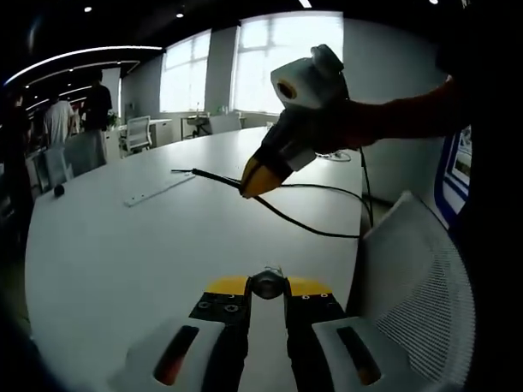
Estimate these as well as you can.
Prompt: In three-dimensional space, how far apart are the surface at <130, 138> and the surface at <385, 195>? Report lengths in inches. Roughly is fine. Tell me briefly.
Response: From the surface at <130, 138> to the surface at <385, 195> it is 164 inches.

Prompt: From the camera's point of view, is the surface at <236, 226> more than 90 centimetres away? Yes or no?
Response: No

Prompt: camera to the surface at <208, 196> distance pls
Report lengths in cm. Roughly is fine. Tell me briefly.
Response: The camera is separated from the surface at <208, 196> by 52 centimetres.

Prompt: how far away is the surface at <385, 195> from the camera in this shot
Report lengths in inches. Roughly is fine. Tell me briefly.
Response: The surface at <385, 195> is at a depth of 81 inches.

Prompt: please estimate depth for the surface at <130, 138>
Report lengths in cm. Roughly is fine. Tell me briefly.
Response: The surface at <130, 138> has a depth from the camera of 247 centimetres.

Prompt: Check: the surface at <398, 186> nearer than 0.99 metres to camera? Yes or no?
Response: No

